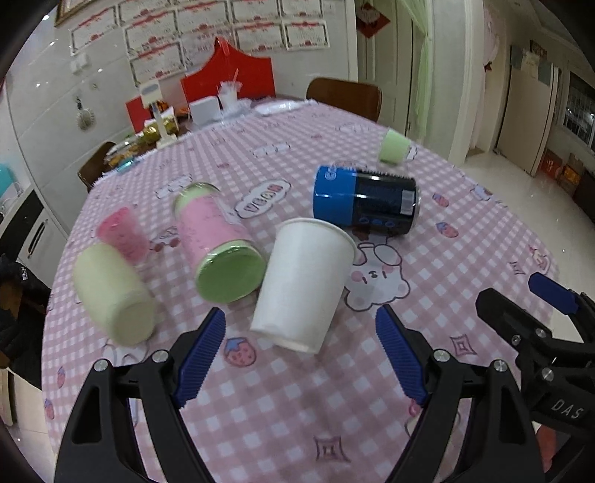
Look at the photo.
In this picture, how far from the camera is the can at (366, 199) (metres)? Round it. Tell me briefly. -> The distance between the lens and the can at (366, 199) is 0.21m.
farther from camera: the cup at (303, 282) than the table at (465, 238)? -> No.
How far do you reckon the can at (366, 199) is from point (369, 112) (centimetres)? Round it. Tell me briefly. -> The can at (366, 199) and point (369, 112) are 62cm apart.
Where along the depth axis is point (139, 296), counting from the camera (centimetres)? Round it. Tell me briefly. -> Relative to the camera, point (139, 296) sits at a depth of 16cm.
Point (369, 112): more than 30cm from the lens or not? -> Yes.
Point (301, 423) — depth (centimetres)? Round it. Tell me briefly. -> Point (301, 423) lies at roughly 13cm from the camera.
